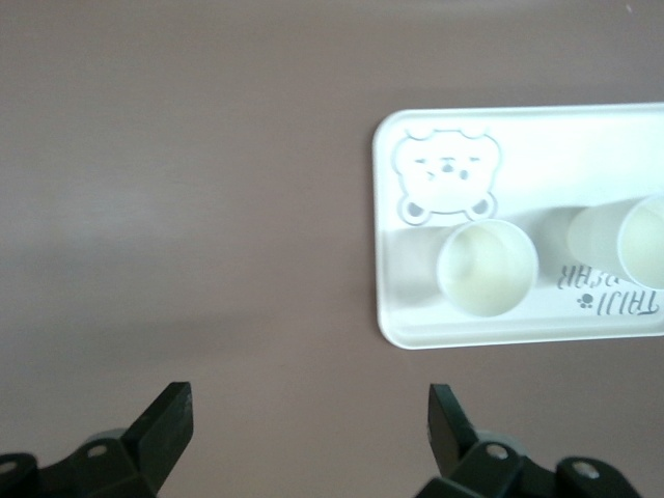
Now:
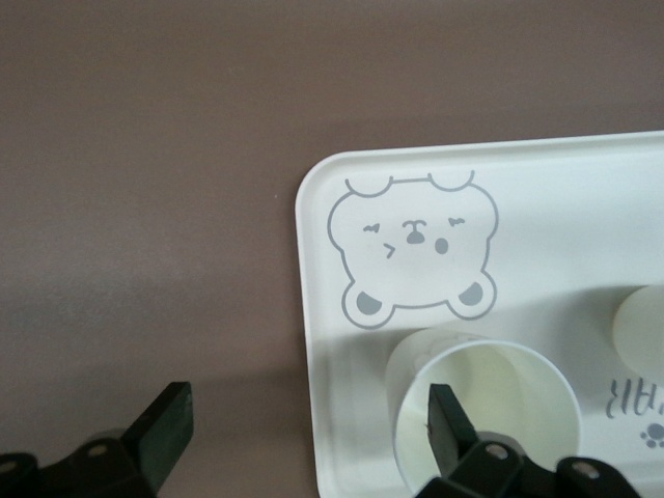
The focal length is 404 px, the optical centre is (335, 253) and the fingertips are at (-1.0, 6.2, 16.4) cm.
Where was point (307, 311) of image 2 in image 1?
[378, 212]
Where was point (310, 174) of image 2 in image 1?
[382, 123]
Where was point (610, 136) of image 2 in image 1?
[580, 107]
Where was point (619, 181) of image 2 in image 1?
[583, 137]
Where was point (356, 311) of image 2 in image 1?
[407, 214]
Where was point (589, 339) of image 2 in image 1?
[552, 239]
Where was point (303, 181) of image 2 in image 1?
[377, 127]
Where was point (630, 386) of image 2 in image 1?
[574, 270]
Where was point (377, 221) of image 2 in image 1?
[423, 156]
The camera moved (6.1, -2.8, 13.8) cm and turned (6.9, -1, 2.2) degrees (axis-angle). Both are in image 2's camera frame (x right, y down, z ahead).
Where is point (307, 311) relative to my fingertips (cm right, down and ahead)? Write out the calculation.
Same point in image 1: (378, 212)
Lens distortion: small
With the camera's turn undone = (378, 212) rotated by (-6.9, 1, -2.2) degrees = (384, 259)
Parallax in x = 384 - 307 = 77 px
Pixels from centre = 384 - 335 = 49 px
Depth = (focal length * move right - pixels from centre * move ahead) / parallax = (404 * 6.1 - 49 * 13.8) / 77 = (2464.4 - 676.2) / 77 = 1788.2 / 77 = 23.2 cm
Right of the camera = (x - centre x) * depth / focal length = (307 - 335) * 23.2 / 404 = -1.6 cm
Down from the camera = (y - centre y) * depth / focal length = (311 - 253) * 23.2 / 404 = 3.3 cm
Offset = (right, down, depth) - fingertips = (-1.6, 3.3, 23.2) - (-1.0, 6.2, 16.4) = (-0.6, -2.9, 6.8) cm
If I closed now, would that point be between the fingertips? no
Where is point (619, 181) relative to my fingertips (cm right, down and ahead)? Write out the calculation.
Same point in image 1: (583, 137)
Lens distortion: small
With the camera's turn undone = (583, 137) rotated by (-6.9, 1, -2.2) degrees = (582, 178)
Parallax in x = 582 - 619 = -37 px
Pixels from centre = 582 - 335 = 247 px
Depth = (focal length * move right - pixels from centre * move ahead) / parallax = (404 * 6.1 - 247 * 13.8) / (-37) = (2464.4 - 3408.6) / (-37) = -944.2 / (-37) = 25.5 cm
Right of the camera ≈ 18.3 cm
Down from the camera ≈ -4.7 cm
Offset = (right, down, depth) - fingertips = (18.3, -4.7, 25.5) - (-1.0, 6.2, 16.4) = (19.3, -10.9, 9.1) cm
If I closed now, would that point be between the fingertips? no
